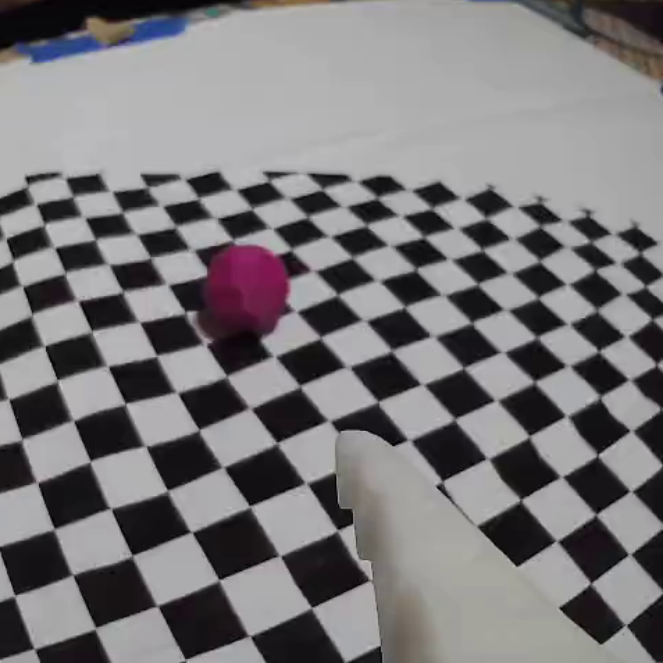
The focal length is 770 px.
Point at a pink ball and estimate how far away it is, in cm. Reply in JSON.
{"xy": [248, 281], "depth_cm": 28.2}
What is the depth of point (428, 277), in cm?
32.7
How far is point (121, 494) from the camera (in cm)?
23.9
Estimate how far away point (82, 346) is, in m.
0.287
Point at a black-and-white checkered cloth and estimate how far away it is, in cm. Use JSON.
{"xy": [127, 469], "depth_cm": 24.6}
